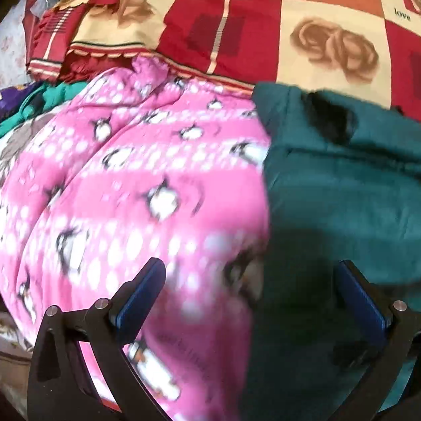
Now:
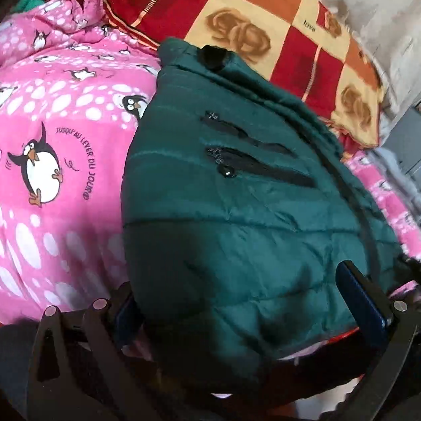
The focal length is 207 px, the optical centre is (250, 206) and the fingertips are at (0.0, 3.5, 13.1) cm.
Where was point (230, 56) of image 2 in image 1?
[353, 119]
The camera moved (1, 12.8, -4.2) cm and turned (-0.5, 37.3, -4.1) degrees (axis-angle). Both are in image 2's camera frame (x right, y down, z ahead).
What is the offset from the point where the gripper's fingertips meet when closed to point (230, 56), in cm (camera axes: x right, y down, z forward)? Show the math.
Same point in image 1: (353, 119)
Lens distortion: too large to triangulate
Estimated depth ≈ 22.9 cm
Right of the camera ≈ -2.7 cm
Down from the camera ≈ -20.7 cm
From the fingertips = (right, down, depth) - fingertips = (-2.7, -20.7, 22.9) - (0.0, 3.5, 13.1) = (-2.7, -24.2, 9.8) cm
Between the fingers? no
